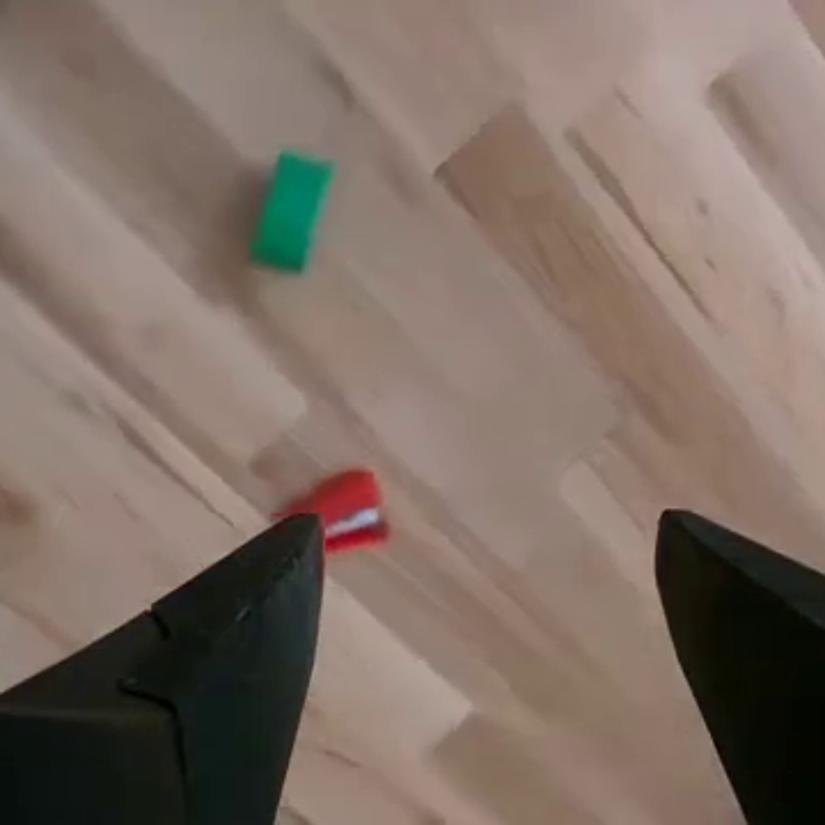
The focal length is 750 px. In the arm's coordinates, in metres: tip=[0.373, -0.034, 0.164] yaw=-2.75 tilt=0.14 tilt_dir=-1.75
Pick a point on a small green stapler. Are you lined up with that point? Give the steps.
Small green stapler: pixel (292, 209)
Where the gripper would land: (424, 355)
Error right in the picture: about -0.045 m
Error up in the picture: about 0.052 m
Picture right, in the arm's axes = (cos(yaw), sin(yaw)) = (cos(-2.75), sin(-2.75)) = (-0.924, -0.382)
Picture up, in the arm's axes = (-sin(yaw), cos(yaw)) = (0.382, -0.924)
Move = error right * picture right + error up * picture up = -0.045 * (-0.924, -0.382) + 0.052 * (0.382, -0.924) = (0.061, -0.031) m
Goal = tip + move = (0.373, -0.034) + (0.061, -0.031) = (0.434, -0.065) m
Length of the move = sqrt(0.061^2 + (-0.031)^2) = 0.068 m
Lined up (within 0.02 m)? 0.068 >= 0.02, so no
